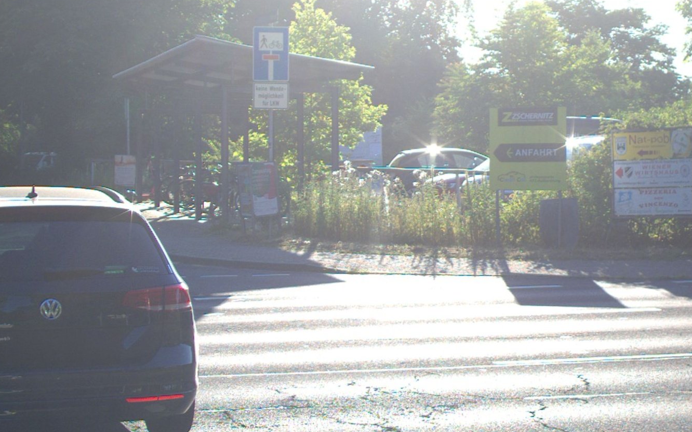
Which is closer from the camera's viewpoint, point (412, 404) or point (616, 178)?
point (412, 404)

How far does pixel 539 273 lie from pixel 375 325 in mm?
6813

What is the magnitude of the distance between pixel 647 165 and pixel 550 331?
10096 mm

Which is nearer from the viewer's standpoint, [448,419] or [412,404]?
[448,419]

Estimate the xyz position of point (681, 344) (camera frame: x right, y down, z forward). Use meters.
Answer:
(3.04, 1.15, 16.03)

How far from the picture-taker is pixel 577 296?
21122mm

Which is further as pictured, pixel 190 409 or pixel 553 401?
pixel 553 401

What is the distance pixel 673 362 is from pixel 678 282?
8.68 meters

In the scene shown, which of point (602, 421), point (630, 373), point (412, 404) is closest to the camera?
point (602, 421)

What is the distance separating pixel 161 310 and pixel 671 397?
4.82 m

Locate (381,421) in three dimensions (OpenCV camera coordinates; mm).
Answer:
(229, 1309, 11409)

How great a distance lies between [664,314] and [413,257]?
7.95 metres

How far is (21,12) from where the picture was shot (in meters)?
64.7

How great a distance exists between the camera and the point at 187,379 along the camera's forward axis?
905 centimetres

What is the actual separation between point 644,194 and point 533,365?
12.9 meters

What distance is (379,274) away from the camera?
2444 centimetres

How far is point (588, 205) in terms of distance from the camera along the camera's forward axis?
26860mm

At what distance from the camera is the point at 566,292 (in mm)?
21980

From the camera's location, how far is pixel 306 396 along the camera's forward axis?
12703 millimetres

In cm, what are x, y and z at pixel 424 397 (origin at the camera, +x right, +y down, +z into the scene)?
(54, 126, 1239)

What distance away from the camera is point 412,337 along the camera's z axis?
16.9 metres

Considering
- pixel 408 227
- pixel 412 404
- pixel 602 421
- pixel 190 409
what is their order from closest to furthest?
1. pixel 190 409
2. pixel 602 421
3. pixel 412 404
4. pixel 408 227

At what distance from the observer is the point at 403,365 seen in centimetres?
1450
